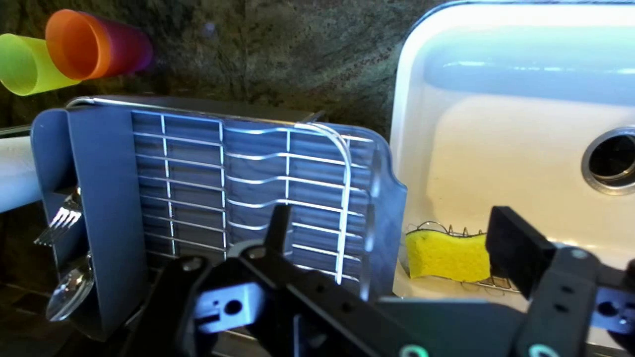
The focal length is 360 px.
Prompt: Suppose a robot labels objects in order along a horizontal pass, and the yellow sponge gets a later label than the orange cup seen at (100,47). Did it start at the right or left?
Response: left

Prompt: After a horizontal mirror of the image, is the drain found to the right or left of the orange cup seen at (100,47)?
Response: left

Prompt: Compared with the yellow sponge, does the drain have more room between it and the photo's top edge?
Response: no

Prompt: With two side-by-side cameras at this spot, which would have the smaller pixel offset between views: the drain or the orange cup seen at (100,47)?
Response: the drain

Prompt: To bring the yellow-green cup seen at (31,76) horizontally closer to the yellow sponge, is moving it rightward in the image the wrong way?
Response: no

